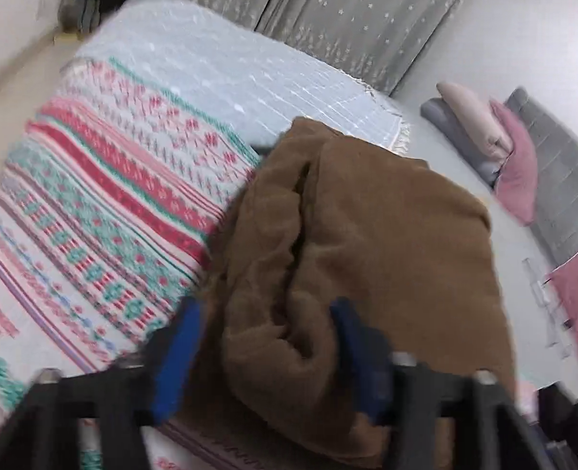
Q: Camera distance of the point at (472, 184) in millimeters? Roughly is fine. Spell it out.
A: Nine hundred ninety millimetres.
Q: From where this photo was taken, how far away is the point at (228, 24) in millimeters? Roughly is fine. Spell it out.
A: Seven hundred fifty-seven millimetres.
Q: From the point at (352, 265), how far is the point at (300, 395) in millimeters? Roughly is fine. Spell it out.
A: Seventy-five millimetres.
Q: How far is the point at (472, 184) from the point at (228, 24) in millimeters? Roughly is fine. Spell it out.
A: One thousand fifty-six millimetres.
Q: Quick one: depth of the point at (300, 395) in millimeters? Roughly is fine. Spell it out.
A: One hundred four millimetres.
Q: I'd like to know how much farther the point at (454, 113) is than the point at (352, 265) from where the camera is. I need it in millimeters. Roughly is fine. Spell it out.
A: One thousand one hundred sixty-eight millimetres.
